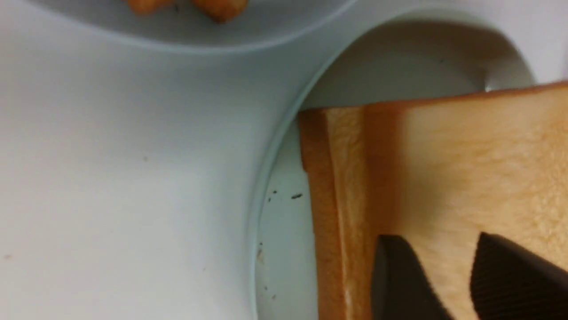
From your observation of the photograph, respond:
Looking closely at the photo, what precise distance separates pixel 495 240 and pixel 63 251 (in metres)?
0.123

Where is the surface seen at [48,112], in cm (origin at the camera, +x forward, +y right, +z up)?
(11.3, -6.6, 1.5)

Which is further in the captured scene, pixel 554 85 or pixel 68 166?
pixel 554 85

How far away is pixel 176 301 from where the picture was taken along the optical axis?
13.8 cm

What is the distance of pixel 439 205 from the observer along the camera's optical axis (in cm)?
13.9

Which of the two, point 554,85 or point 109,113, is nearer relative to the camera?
point 109,113

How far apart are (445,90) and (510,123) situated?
2.14 inches

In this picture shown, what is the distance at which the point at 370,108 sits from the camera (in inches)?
5.22

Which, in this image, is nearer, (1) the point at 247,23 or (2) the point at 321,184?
(1) the point at 247,23

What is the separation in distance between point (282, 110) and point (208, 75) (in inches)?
1.19

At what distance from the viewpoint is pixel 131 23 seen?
116 millimetres

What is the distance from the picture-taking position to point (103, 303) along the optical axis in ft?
0.412

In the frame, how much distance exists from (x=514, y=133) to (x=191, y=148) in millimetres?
116

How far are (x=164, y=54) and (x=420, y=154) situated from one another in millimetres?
88

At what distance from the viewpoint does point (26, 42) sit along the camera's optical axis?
10.8 cm

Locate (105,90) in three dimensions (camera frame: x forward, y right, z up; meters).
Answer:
(0.120, -0.053, 0.022)

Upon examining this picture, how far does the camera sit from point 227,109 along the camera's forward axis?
5.52 inches

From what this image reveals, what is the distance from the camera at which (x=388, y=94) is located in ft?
0.576

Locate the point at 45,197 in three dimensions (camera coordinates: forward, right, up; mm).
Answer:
(115, -68, -9)

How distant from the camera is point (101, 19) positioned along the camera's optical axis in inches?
4.55

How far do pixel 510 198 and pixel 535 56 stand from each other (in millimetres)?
131
